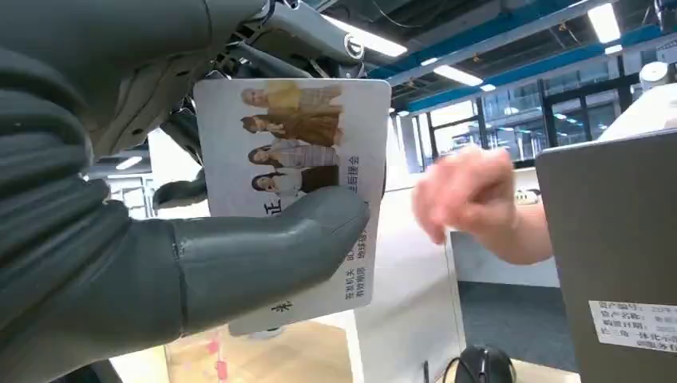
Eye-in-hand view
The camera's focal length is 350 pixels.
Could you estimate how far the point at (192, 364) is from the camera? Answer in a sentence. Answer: It's about 0.394 m away.
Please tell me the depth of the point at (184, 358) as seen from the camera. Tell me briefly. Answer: Roughly 0.395 m.
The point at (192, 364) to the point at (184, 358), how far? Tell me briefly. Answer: Roughly 0.012 m in a straight line.
